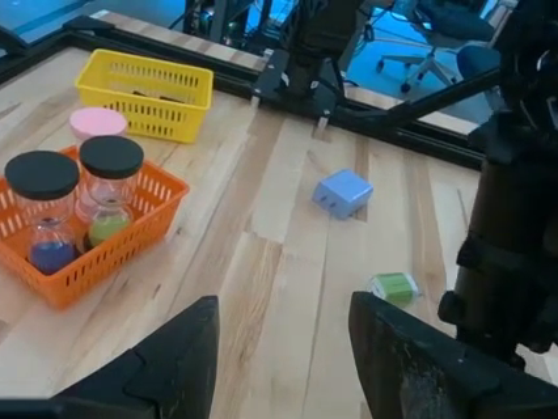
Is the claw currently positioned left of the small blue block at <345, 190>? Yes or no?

yes

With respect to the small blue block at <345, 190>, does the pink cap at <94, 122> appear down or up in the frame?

up

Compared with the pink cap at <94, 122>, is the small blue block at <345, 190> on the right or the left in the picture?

right

